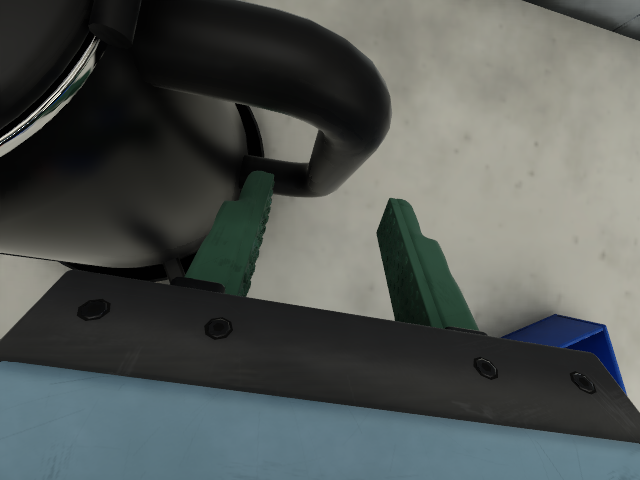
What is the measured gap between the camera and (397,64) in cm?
30.7

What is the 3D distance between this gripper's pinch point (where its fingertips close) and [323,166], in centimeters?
1.7

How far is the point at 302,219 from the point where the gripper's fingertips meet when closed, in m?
0.137

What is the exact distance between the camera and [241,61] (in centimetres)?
7.9

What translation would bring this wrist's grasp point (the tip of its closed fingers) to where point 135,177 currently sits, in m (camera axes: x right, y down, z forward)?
(-0.062, -0.004, -0.045)

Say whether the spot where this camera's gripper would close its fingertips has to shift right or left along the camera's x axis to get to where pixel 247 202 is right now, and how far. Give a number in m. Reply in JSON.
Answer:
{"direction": "left", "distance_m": 0.029}

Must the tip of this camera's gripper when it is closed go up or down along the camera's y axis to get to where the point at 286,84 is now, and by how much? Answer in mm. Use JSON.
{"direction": "up", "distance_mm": 22}

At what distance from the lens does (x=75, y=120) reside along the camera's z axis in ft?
0.243

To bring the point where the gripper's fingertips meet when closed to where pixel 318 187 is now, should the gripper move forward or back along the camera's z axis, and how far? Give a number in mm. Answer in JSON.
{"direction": "forward", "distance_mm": 34}

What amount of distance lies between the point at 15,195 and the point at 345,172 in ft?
0.349

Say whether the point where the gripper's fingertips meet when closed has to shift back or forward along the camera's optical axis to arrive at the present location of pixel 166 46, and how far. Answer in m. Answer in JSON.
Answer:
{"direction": "back", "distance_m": 0.074}

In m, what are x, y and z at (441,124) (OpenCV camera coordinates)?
(0.113, -0.108, 0.313)

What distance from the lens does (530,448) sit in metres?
0.052

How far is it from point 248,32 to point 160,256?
0.523ft

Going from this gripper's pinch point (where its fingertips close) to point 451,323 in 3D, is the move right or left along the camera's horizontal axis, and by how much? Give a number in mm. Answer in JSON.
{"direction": "right", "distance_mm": 32}

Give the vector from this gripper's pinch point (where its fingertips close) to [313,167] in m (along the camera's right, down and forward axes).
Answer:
(-0.007, -0.019, 0.010)

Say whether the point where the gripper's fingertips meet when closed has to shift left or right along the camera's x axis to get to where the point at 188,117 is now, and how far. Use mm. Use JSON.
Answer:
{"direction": "left", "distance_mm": 50}

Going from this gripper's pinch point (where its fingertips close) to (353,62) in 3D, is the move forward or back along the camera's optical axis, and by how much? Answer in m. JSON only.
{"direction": "back", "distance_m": 0.066}

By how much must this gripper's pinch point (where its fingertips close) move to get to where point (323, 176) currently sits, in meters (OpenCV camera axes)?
(-0.002, -0.014, 0.007)

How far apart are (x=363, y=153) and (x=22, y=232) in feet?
0.350
